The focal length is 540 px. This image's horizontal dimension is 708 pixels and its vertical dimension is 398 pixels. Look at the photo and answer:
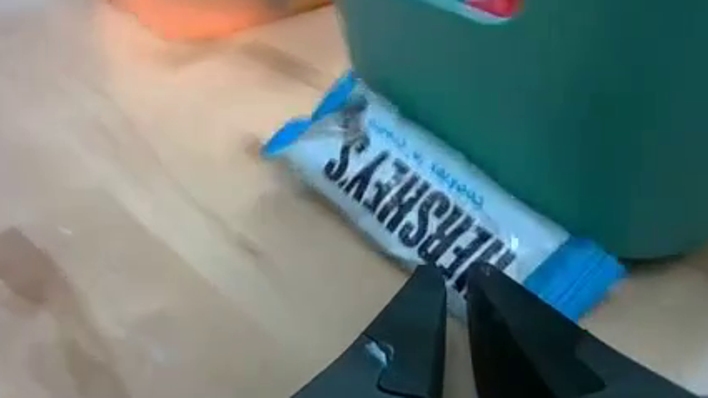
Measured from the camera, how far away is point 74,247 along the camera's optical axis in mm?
149

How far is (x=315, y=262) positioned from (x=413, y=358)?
74 mm

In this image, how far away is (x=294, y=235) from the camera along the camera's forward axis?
5.82 inches

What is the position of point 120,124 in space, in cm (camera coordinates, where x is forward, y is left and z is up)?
(19.8, 8.0, 2.6)

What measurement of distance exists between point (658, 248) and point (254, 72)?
0.167 m

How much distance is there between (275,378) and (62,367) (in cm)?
4.5

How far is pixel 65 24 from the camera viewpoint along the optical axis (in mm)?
277

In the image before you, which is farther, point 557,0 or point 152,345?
point 152,345

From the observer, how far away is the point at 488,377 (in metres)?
0.090

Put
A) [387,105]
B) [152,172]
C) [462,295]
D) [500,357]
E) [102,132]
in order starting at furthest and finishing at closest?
[102,132] > [152,172] > [387,105] > [462,295] > [500,357]

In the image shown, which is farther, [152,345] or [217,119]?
[217,119]

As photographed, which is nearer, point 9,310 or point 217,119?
point 9,310

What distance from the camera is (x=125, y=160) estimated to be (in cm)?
18.0

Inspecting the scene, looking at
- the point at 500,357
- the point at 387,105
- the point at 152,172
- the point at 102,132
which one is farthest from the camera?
the point at 102,132

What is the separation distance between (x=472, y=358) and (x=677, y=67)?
62 mm

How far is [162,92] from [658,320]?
18.6 centimetres

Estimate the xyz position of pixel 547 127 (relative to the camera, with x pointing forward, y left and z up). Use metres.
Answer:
(0.103, -0.038, 0.014)

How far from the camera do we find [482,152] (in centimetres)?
12.4

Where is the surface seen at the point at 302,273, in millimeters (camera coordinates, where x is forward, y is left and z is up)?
(136, 12, -18)

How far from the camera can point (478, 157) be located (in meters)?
0.126

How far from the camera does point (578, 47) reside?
8.7cm

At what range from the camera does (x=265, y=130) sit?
0.625 ft

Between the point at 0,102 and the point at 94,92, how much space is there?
32mm
